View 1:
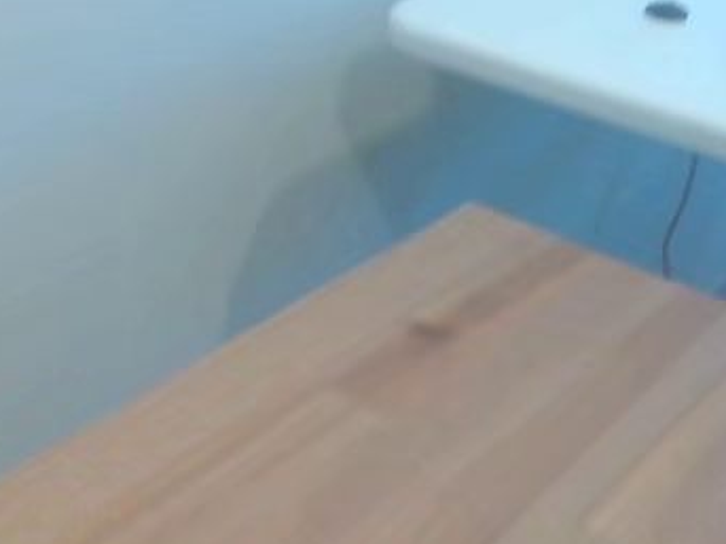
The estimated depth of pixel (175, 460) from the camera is 49.5 cm.
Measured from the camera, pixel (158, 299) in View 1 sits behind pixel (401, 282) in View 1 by 34.5 cm.
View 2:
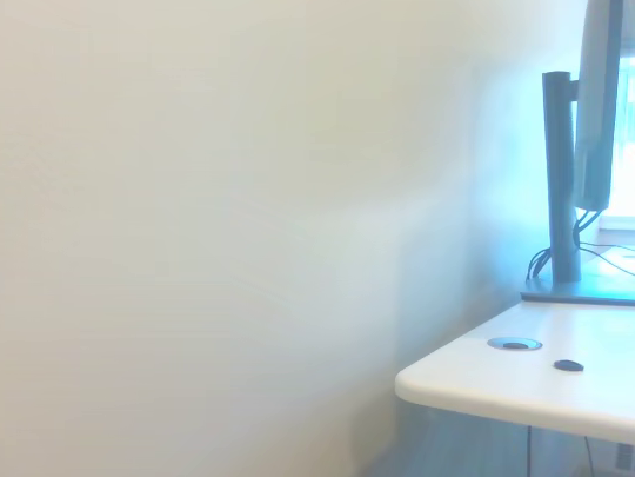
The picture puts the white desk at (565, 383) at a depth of 75.6 cm.
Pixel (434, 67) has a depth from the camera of 104.5 cm.
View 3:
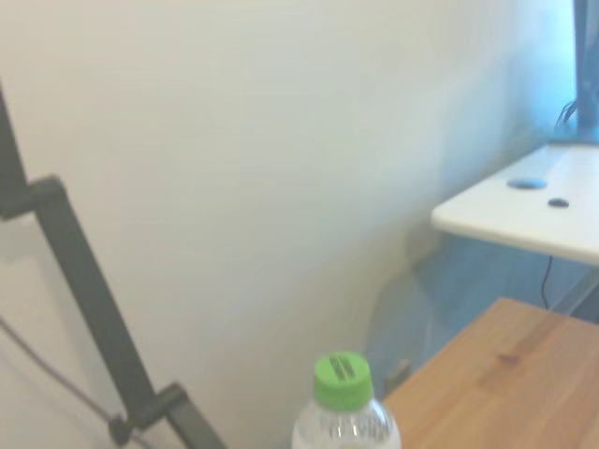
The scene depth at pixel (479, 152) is 121.2 cm.
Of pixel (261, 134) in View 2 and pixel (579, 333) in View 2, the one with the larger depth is pixel (579, 333) in View 2.
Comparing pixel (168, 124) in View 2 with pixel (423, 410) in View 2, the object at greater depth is pixel (423, 410) in View 2.
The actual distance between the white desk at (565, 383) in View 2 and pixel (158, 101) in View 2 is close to 49.5 cm.
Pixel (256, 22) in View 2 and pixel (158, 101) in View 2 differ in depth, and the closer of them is pixel (158, 101) in View 2.
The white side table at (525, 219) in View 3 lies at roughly 87.1 cm from the camera.
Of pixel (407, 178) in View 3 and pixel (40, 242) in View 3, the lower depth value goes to pixel (40, 242) in View 3.
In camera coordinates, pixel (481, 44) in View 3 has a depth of 112.2 cm.
